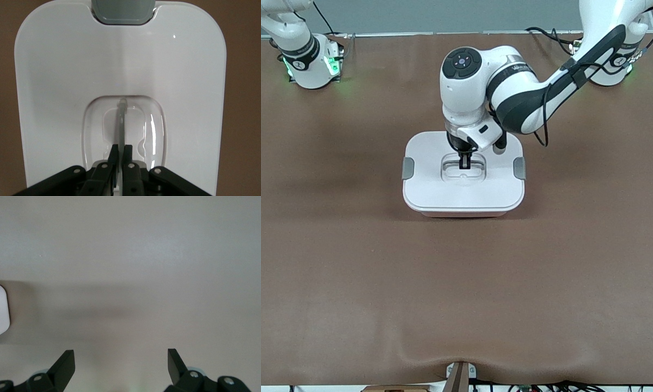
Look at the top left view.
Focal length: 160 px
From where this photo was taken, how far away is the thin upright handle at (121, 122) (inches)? Estimated at 7in.
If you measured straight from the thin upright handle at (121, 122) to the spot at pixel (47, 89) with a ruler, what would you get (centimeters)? ~9cm
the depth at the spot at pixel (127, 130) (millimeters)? The depth is 190mm.
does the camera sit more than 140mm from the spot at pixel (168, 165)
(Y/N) Y
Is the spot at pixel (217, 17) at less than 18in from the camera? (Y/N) Y
